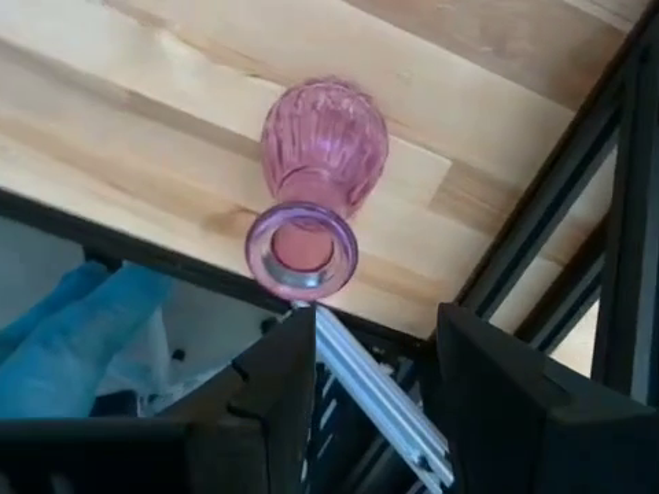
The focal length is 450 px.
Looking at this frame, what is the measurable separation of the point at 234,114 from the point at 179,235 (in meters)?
0.095

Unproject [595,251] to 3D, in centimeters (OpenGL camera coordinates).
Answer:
(16.7, -0.3, -27.5)

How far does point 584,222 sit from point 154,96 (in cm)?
27.4

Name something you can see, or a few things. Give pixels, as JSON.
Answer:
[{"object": "pink vase", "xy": [316, 151]}]

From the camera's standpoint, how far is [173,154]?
0.278m

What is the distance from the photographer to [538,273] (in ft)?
0.972

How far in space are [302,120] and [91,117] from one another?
5.50 inches

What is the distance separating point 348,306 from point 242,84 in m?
0.168

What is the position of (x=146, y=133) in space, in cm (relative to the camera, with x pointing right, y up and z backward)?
(-11.2, 6.9, -27.3)

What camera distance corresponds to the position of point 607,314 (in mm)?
178

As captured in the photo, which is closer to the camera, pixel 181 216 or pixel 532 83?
pixel 532 83

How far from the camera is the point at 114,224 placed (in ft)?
1.003

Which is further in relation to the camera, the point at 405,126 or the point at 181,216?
the point at 181,216

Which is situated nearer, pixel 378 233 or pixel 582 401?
pixel 582 401

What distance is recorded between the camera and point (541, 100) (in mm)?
249

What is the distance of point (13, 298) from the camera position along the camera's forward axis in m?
1.359

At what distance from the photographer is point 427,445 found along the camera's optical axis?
260mm

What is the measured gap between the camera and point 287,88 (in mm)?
254
